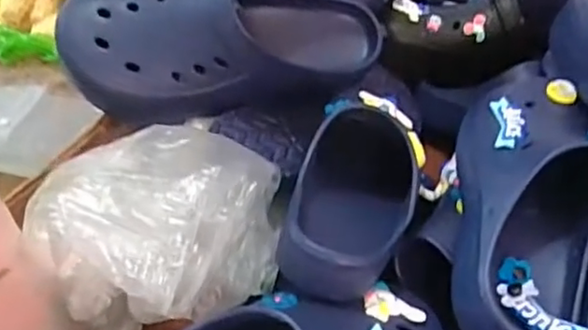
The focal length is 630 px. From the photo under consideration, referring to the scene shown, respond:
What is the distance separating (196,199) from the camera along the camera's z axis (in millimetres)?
346

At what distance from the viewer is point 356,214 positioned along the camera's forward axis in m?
0.508

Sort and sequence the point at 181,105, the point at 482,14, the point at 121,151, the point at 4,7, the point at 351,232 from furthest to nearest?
1. the point at 4,7
2. the point at 482,14
3. the point at 181,105
4. the point at 351,232
5. the point at 121,151

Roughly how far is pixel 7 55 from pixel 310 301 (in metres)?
0.568

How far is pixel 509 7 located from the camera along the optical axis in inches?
29.31

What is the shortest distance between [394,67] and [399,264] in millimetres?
312

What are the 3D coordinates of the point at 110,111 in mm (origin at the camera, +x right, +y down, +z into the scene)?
(-174, -50, 601)

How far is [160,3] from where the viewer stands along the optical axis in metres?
0.580

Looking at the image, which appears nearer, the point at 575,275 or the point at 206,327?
the point at 206,327

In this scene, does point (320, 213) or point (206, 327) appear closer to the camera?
point (206, 327)

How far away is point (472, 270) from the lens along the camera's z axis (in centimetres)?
43.7

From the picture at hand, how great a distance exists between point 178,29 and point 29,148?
236 mm

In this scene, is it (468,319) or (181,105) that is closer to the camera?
(468,319)

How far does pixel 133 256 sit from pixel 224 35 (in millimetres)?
297

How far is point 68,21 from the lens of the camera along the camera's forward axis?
1.906 ft

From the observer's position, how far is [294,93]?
631 mm

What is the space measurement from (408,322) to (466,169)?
13.4 centimetres

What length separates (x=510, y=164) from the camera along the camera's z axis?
1.535ft

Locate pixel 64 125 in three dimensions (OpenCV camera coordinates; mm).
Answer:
(-262, -44, 722)

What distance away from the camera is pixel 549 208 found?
50.7 cm

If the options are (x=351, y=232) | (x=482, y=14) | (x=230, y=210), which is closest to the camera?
(x=230, y=210)

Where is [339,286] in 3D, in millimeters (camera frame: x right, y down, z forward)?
(33, 87, 445)

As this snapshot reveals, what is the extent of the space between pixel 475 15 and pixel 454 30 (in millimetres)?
29
